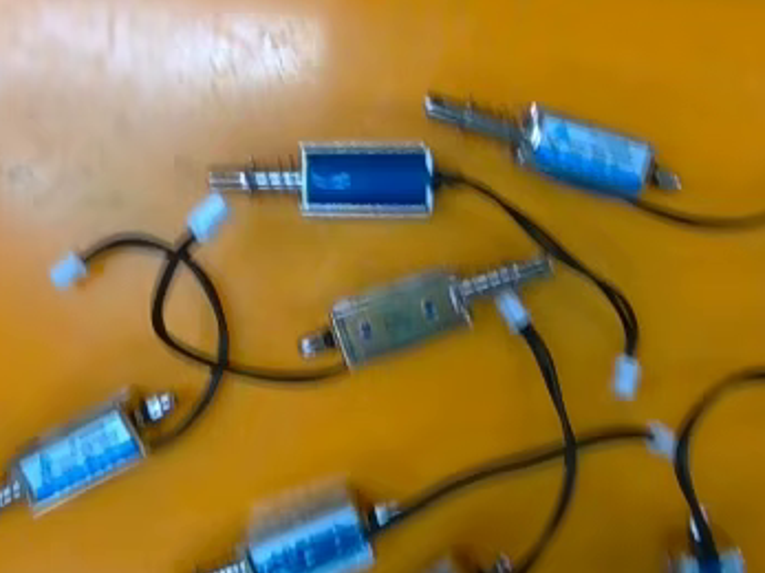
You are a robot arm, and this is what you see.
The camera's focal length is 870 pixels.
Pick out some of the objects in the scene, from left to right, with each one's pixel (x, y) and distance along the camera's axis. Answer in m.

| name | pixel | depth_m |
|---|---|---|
| blue solenoid | [349, 179] | 0.196 |
| blue solenoid | [567, 148] | 0.194 |

